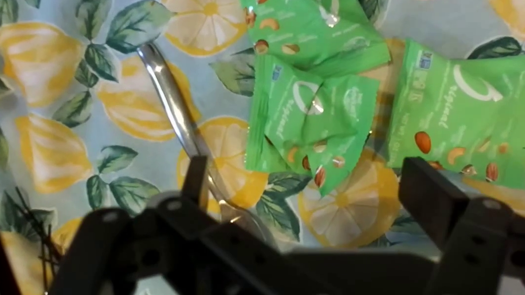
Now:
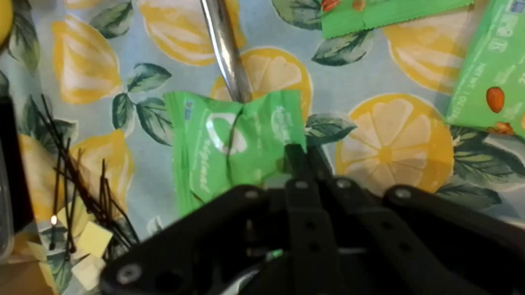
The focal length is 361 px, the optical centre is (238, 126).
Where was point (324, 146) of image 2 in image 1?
[287, 199]
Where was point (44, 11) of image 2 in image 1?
[6, 109]
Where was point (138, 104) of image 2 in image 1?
[110, 184]
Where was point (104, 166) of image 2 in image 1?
hidden
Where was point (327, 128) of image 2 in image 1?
[287, 182]
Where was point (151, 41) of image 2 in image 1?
[113, 124]
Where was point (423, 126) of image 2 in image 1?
[369, 169]
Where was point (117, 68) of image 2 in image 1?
[86, 153]
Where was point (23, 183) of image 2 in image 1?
[11, 276]
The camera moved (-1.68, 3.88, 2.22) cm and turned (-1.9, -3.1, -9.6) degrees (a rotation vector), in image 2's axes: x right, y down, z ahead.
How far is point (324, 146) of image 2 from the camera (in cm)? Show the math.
Same point in image 1: (287, 199)
Lens distortion: small
Corrected for the turn = (287, 199) rotated by (1.9, 3.1, 9.6) degrees = (295, 196)
Disparity in y = 196 - 146 = 50 px
Pixels from centre = 196 - 126 = 70 px
Depth = (focal length · move down - pixels from centre · move ahead) / disparity = (361 · 3.88 - 70 · 2.22) / 50 = (1400.68 - 155.4) / 50 = 1245.28 / 50 = 24.9 cm
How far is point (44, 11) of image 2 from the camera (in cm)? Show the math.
Same point in image 1: (6, 109)
Lens distortion: small
Corrected for the turn = (6, 109) rotated by (1.9, 3.1, 9.6) degrees = (39, 62)
Disparity in y = 62 - 11 = 51 px
Pixels from centre = 62 - 126 = -64 px
Depth = (focal length · move down - pixels from centre · move ahead) / disparity = (361 · 3.88 - (-64) · 2.22) / 51 = (1400.68 - (-142.08)) / 51 = 1542.76 / 51 = 30.3 cm
